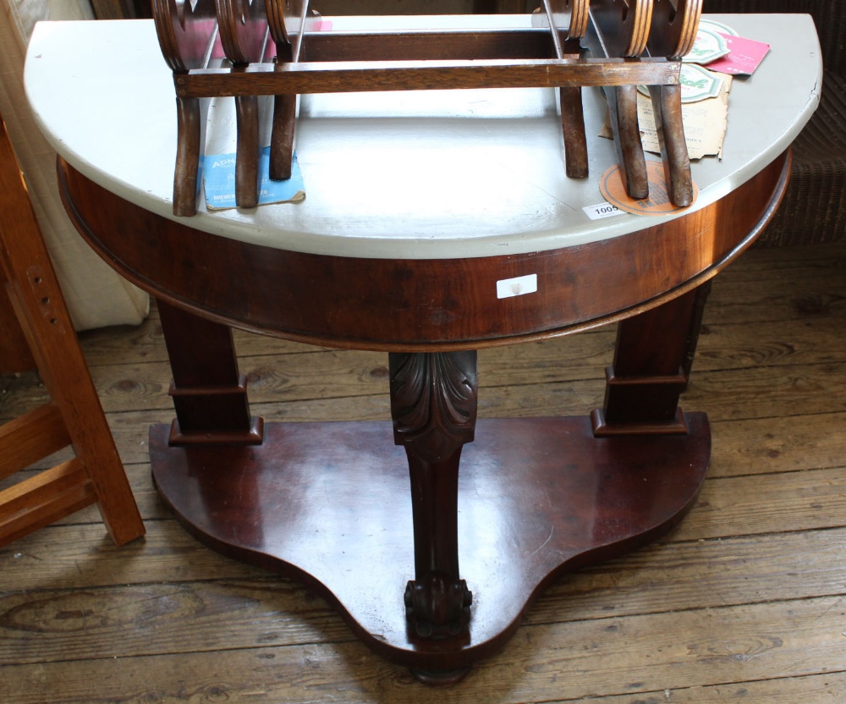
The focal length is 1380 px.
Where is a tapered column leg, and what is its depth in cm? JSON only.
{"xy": [436, 478], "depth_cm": 187.1}
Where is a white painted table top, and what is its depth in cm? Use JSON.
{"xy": [398, 145], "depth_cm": 162.3}
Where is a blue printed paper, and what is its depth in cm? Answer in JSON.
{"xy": [266, 185], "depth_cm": 154.9}
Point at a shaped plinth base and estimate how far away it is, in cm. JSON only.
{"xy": [370, 523], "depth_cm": 222.5}
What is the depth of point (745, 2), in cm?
260.0
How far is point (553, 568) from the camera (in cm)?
213.5
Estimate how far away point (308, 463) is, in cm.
234.2
